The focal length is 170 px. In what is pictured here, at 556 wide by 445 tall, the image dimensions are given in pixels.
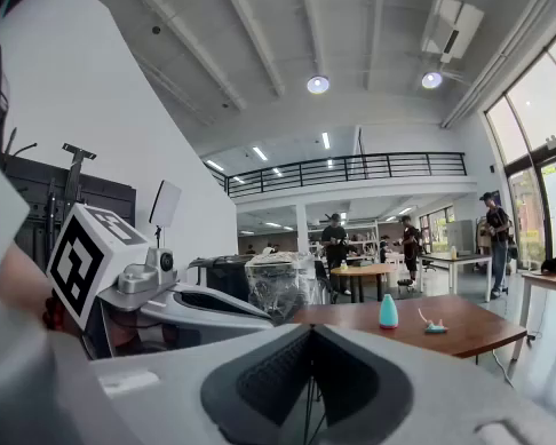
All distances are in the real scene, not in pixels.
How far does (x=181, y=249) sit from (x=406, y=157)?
5.50 meters

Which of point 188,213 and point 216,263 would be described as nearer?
point 216,263

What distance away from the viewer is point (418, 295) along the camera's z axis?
2.35 metres

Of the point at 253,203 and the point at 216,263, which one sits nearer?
the point at 216,263

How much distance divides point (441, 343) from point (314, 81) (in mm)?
4790

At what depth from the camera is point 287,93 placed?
4.79m

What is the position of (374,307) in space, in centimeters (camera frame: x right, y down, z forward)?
(51.5, 46.4, 77.7)

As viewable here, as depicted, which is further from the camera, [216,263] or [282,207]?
[282,207]

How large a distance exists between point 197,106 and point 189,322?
673.2 cm

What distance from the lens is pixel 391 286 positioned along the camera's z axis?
120.84 inches

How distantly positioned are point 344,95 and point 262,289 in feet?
18.99

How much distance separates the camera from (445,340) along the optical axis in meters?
0.34

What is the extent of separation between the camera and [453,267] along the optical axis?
1.55 m

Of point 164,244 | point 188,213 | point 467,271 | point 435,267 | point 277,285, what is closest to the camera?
point 277,285

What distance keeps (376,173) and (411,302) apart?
432.7 cm

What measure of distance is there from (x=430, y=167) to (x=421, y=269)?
314.5 centimetres

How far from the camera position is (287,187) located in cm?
500.0

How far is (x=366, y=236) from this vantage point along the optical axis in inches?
160.15

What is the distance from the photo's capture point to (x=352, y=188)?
4.11 meters

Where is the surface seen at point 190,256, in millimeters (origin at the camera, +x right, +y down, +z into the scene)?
(-1022, 378, 1942)

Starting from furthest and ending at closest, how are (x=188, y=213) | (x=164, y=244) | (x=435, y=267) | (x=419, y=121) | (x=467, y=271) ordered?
(x=435, y=267) → (x=419, y=121) → (x=467, y=271) → (x=188, y=213) → (x=164, y=244)

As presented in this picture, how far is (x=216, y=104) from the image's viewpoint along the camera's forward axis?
16.501ft

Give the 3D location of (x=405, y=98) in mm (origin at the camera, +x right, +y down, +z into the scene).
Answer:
(3629, -3919, 3792)
